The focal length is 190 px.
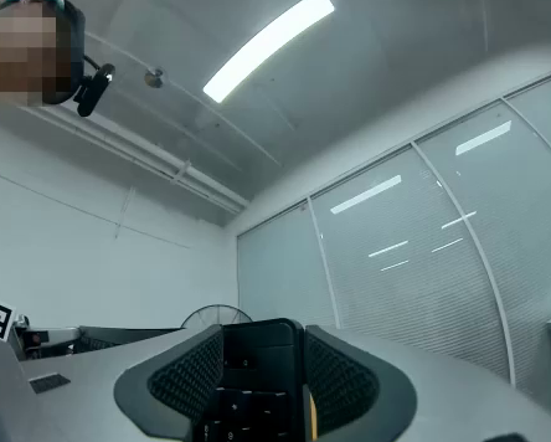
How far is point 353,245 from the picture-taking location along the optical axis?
1.394m

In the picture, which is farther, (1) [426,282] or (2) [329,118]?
(2) [329,118]

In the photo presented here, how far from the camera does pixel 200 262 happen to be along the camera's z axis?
1.953 metres

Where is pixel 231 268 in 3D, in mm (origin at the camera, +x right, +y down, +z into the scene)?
(-518, 562, 2124)

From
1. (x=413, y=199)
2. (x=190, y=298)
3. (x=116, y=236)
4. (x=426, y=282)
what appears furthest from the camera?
(x=190, y=298)

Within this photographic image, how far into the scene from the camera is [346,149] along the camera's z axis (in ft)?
5.772

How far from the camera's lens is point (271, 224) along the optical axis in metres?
2.034

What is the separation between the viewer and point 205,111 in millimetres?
1951

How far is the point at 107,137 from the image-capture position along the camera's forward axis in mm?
1236

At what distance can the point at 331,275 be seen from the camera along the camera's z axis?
4.622 ft

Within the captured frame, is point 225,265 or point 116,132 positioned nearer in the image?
point 116,132

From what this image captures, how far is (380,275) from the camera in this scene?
1.185 m

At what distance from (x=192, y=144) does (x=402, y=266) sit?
8.677 ft

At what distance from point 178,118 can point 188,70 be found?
2.081 feet

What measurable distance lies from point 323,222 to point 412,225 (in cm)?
72.4

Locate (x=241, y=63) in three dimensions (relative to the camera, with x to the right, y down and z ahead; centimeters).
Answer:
(-24.0, -115.1, 114.3)

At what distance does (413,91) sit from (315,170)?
4.495 feet

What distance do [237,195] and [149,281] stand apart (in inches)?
52.37

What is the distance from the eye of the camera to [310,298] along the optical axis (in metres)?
1.435

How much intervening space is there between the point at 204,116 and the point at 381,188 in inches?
80.90

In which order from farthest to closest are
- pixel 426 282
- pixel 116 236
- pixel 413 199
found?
pixel 116 236 > pixel 413 199 > pixel 426 282

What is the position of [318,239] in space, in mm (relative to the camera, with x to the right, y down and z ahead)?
(375, 156, 1612)

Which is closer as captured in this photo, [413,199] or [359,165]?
[413,199]
